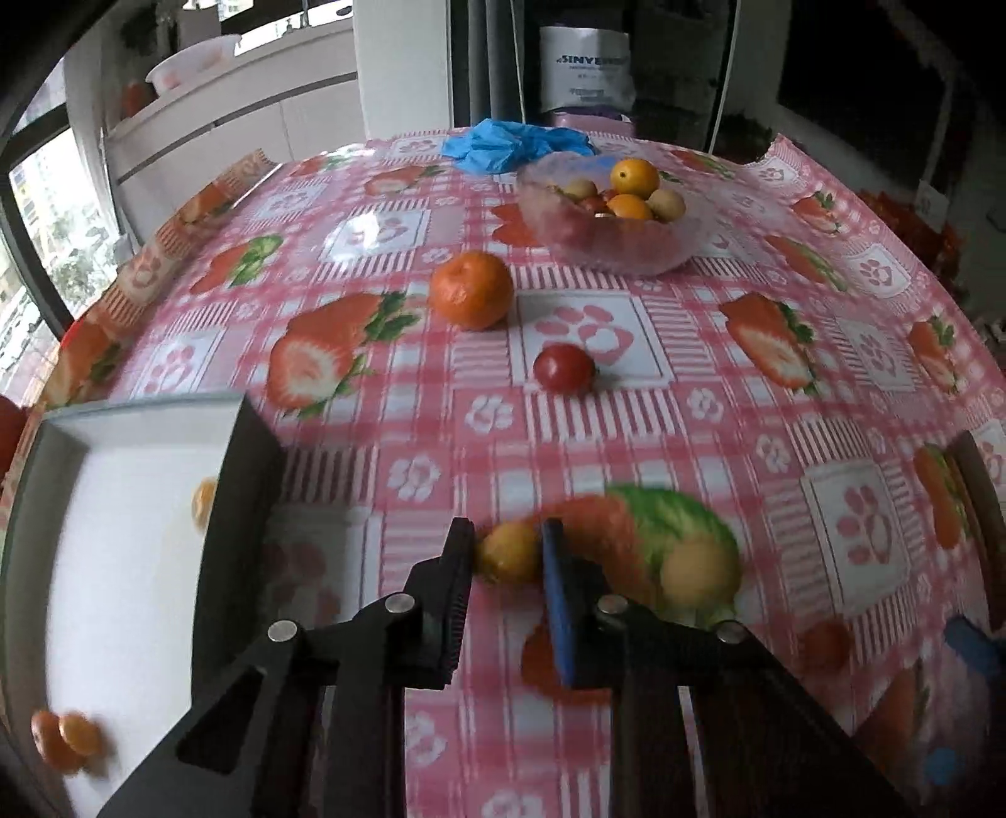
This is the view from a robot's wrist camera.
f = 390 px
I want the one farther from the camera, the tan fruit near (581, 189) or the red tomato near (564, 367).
The tan fruit
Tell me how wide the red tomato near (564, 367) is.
Roughly 2.5 centimetres
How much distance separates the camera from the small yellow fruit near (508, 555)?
Roughly 11.0 centimetres
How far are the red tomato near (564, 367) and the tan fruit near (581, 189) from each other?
Roughly 17.0 centimetres
